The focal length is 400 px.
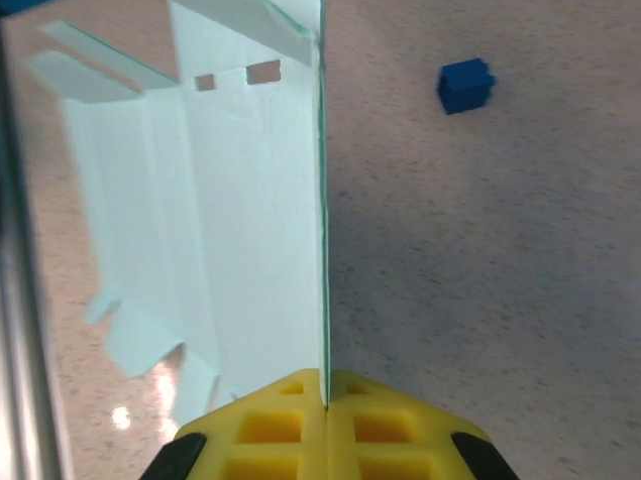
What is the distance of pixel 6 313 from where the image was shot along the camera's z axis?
0.35 meters

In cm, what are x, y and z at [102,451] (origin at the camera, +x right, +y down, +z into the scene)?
(-16.4, 15.9, 29.2)

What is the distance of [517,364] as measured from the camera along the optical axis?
0.932 ft

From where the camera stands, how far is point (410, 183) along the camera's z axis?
1.164 ft

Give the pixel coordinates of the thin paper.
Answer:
(250, 220)

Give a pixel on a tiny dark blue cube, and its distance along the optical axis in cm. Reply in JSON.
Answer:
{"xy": [466, 85], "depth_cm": 35.1}

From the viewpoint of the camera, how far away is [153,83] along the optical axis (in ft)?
0.60

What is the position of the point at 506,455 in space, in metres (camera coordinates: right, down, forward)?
(0.125, 0.145, 0.262)

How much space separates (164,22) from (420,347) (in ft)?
1.58

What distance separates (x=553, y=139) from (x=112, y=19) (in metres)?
0.54

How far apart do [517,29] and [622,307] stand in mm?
299

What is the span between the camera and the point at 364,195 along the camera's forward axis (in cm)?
35.5

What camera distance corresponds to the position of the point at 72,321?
1.111 ft

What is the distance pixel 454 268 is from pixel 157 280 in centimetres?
22.2

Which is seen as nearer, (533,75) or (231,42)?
(231,42)

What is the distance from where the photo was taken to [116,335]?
0.856 feet

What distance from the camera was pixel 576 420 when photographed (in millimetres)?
265

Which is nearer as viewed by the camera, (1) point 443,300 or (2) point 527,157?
(1) point 443,300

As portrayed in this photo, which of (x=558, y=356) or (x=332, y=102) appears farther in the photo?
(x=332, y=102)
